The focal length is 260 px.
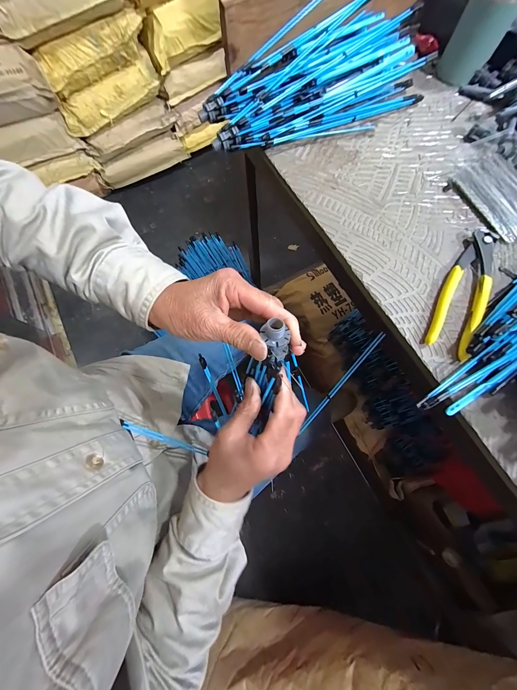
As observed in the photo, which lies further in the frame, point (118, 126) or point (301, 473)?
point (118, 126)

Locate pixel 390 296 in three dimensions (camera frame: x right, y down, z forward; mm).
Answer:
(156, -57, 309)

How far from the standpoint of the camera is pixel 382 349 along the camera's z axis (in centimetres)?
69.0

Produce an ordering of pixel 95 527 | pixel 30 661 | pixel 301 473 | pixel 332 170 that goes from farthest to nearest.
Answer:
pixel 301 473 > pixel 332 170 > pixel 95 527 > pixel 30 661

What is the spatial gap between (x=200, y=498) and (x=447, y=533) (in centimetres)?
86.1

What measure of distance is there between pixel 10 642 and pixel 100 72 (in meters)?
1.461

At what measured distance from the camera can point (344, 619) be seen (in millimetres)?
577

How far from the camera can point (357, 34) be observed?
0.364 metres

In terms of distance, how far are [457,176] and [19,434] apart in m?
0.540

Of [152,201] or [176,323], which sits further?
[152,201]

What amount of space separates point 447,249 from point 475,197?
0.293 feet

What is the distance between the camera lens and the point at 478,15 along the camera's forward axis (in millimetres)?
353

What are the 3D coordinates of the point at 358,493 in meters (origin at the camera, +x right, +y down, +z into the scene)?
(0.367, 0.549, 0.969)

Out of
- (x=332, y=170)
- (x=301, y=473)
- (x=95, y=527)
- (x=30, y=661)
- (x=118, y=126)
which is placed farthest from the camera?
(x=118, y=126)

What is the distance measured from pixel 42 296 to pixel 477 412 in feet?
4.755

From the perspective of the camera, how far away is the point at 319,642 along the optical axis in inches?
21.09

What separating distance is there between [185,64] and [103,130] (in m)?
0.415

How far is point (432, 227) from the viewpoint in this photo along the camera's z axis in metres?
0.335

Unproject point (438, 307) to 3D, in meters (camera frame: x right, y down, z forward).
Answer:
(0.200, -0.041, 0.292)

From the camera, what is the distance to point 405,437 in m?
0.752

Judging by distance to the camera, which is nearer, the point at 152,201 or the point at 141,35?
the point at 141,35

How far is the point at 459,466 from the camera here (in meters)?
0.671

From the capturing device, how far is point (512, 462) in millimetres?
254
